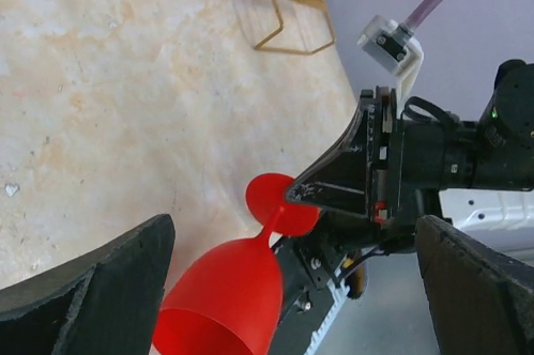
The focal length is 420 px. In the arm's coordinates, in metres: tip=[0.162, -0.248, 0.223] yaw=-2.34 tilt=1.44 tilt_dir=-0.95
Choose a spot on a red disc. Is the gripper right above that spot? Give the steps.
Red disc: pixel (267, 189)
Where the gripper would land: (39, 294)
Gap right in the picture ~ 0.155 m
Gap up in the picture ~ 0.117 m
Picture right, in the arm's axes = (cos(yaw), sin(yaw)) = (cos(-2.34), sin(-2.34)) = (-0.696, -0.718)
Picture up, in the arm's axes = (-sin(yaw), cos(yaw)) = (0.718, -0.696)
Move = gap right * picture right + gap up * picture up = 0.155 * (-0.696, -0.718) + 0.117 * (0.718, -0.696) = (-0.024, -0.193) m
New position = tip + move = (0.162, -0.248) + (-0.024, -0.193) = (0.138, -0.441) m
Length of the move = sqrt((-0.024)**2 + (-0.193)**2) = 0.194 m
Lined up (within 0.02 m)? 0.194 >= 0.02, so no
